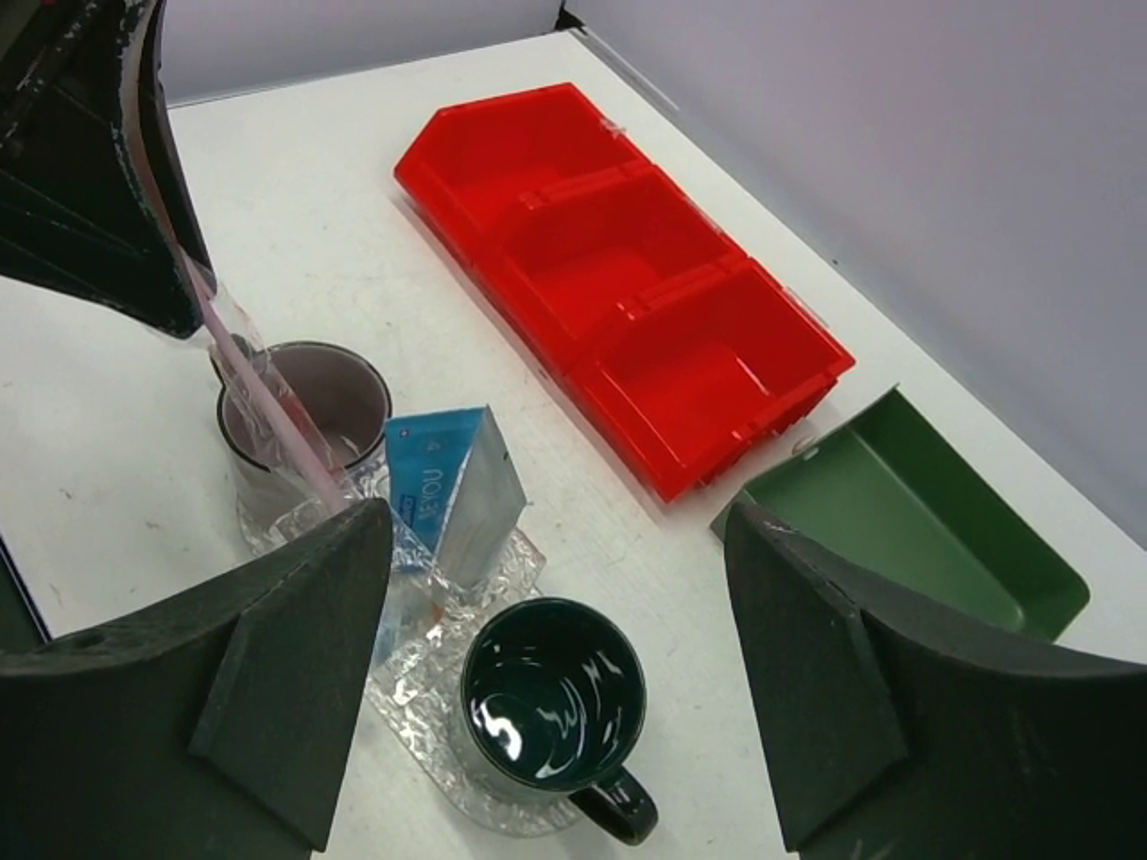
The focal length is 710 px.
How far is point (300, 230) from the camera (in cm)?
56.7
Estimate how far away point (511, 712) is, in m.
0.395
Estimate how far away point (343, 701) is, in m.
0.116
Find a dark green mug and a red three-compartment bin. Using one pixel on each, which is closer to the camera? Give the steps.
Dark green mug: pixel (547, 721), depth ~ 39.5 cm
Red three-compartment bin: pixel (667, 332), depth ~ 54.4 cm
Comparison: 39.5 < 54.4
Answer: dark green mug
